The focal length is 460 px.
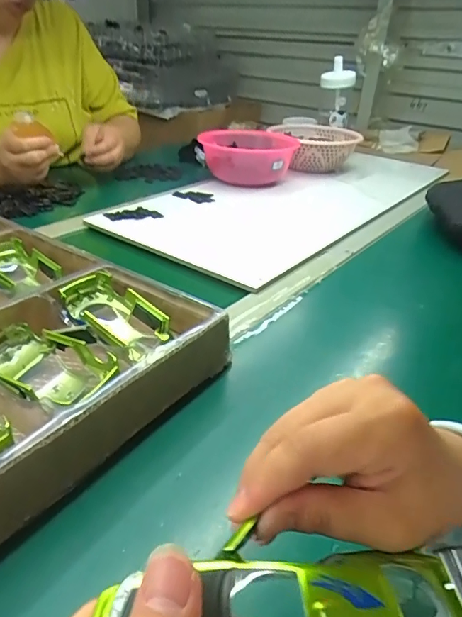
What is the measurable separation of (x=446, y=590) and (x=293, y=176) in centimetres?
82.6

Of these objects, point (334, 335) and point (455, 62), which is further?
point (455, 62)

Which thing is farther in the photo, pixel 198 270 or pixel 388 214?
pixel 388 214

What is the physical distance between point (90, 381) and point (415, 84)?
1357 mm

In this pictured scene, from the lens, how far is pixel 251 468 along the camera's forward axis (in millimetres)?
178

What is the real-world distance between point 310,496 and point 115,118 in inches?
38.74

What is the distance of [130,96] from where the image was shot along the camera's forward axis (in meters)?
1.330

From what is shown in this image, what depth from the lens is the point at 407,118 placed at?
53.40 inches

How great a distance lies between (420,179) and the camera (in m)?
1.178

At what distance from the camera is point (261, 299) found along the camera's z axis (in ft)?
1.709

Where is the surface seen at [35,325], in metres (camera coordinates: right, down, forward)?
(-0.171, 0.015, 0.400)

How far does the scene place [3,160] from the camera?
0.689 metres

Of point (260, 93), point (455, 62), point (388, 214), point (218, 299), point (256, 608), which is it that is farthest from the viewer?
point (260, 93)

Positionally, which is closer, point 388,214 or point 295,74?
point 388,214

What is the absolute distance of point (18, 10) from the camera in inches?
30.75

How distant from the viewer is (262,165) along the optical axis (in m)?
0.823

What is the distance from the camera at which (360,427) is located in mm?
164

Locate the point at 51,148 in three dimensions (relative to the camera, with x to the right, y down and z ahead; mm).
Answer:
(-278, -247, 707)

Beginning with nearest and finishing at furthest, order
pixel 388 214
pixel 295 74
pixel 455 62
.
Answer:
pixel 388 214 < pixel 455 62 < pixel 295 74

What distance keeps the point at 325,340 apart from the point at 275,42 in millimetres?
1402

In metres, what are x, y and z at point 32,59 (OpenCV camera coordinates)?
(-0.375, -0.470, 0.863)

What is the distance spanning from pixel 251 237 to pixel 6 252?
0.505 metres

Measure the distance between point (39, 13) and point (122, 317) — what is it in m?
0.751
